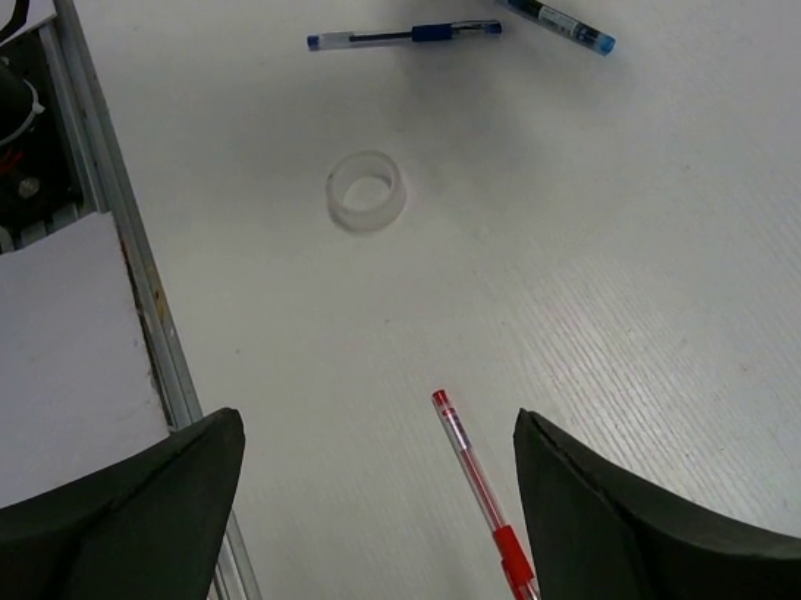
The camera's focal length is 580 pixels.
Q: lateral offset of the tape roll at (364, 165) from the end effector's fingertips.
Something like 0.9 inches left.
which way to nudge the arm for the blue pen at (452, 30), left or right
right
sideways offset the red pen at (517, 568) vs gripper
For the red pen at (517, 568): 2.6 inches right.
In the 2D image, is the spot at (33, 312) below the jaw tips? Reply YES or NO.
NO.
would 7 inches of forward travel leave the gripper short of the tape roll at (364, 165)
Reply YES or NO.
YES
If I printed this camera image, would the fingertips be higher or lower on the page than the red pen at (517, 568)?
The fingertips are higher in the camera image.
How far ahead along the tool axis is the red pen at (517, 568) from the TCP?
0.9 inches along the approach axis.
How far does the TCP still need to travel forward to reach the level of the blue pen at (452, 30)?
That'd be 14.5 inches.
